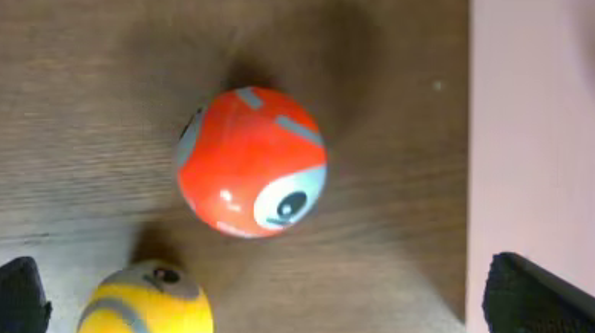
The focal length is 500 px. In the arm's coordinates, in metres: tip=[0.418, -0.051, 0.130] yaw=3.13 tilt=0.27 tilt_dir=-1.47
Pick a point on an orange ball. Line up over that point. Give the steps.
Orange ball: at (250, 159)
Where the gripper would land: (275, 160)
Gap right in the picture ≈ -0.008 m
Gap up in the picture ≈ 0.000 m
Picture right, in the arm's axes = (cos(yaw), sin(yaw)) = (cos(3.13), sin(3.13)) = (-1.000, 0.012)
Picture up, in the arm's axes = (-sin(yaw), cos(yaw)) = (-0.012, -1.000)
Move = gap right × picture right + gap up × picture up = -0.008 × (-1.000, 0.012) + 0.000 × (-0.012, -1.000) = (0.008, 0.000) m
New position = tip + move = (0.418, -0.051) + (0.008, 0.000) = (0.426, -0.051) m
Distance to move = √(0.008² + 0.000²) = 0.008 m
Already lined up (within 0.02 m)? 0.008 < 0.02, so yes
